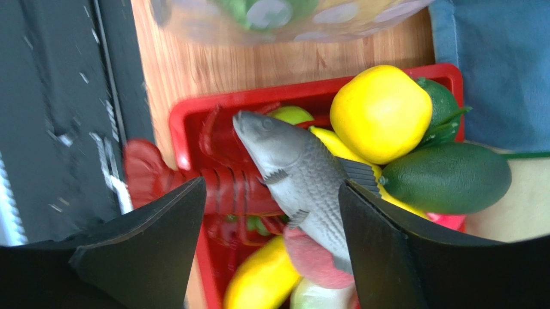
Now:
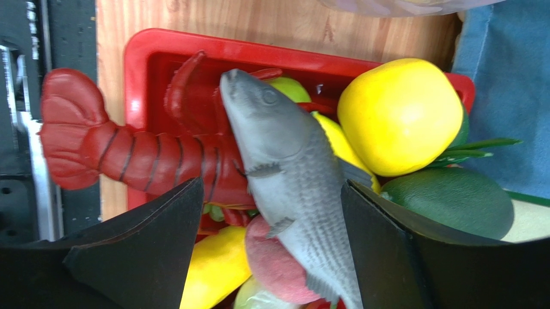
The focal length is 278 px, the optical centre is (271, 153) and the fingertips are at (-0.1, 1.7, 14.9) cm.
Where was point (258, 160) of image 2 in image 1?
[269, 171]
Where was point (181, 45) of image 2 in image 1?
[203, 105]
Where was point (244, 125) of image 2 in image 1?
[254, 148]
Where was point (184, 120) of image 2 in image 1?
[216, 156]
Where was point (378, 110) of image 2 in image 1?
[356, 113]
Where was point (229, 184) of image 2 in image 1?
[257, 196]
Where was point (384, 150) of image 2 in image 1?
[369, 142]
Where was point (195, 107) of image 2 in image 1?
[222, 145]
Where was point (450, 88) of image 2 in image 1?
[411, 82]
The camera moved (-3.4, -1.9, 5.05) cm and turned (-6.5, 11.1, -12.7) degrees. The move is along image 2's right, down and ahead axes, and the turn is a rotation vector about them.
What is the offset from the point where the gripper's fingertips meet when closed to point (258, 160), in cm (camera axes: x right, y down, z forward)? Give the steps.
Match in image 1: (269, 171)
Lens distortion: small
With the camera's turn undone = (269, 171) rotated by (6.5, -11.1, 12.7) degrees = (214, 133)
Shift in x = 214 - 258 = -44 px
Pixels from centre = 214 - 271 = -57 px
Depth = (focal length × move right - pixels from centre × move ahead) / shift = (278 × (-3.4) - (-57) × 5.05) / (-44) = (-945.2 - (-287.85)) / (-44) = -657.35 / (-44) = 14.9 cm
Right of the camera = (x - centre x) × depth / focal length = (258 - 271) × 14.9 / 278 = -0.7 cm
Down from the camera = (y - centre y) × depth / focal length = (160 - 153) × 14.9 / 278 = 0.4 cm
From the fingertips = (right, down, depth) - fingertips = (-0.7, 0.4, 14.9) - (-0.1, 1.7, 14.9) = (-0.6, -1.3, 0.0) cm
Between the fingers? maybe
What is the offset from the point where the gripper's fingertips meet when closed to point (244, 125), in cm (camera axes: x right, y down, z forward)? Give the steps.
Match in image 1: (254, 148)
Lens distortion: small
With the camera's turn undone = (254, 148) rotated by (6.5, -11.1, 12.7) degrees = (204, 106)
Shift in x = 204 - 244 = -40 px
Pixels from centre = 204 - 271 = -67 px
Depth = (focal length × move right - pixels from centre × move ahead) / shift = (278 × (-3.4) - (-67) × 5.05) / (-40) = (-945.2 - (-338.35)) / (-40) = -606.85 / (-40) = 15.2 cm
Right of the camera = (x - centre x) × depth / focal length = (244 - 271) × 15.2 / 278 = -1.5 cm
Down from the camera = (y - centre y) × depth / focal length = (125 - 153) × 15.2 / 278 = -1.5 cm
From the fingertips = (right, down, depth) - fingertips = (-1.5, -1.5, 15.2) - (-0.1, 1.7, 14.9) = (-1.4, -3.2, 0.3) cm
Between the fingers? no
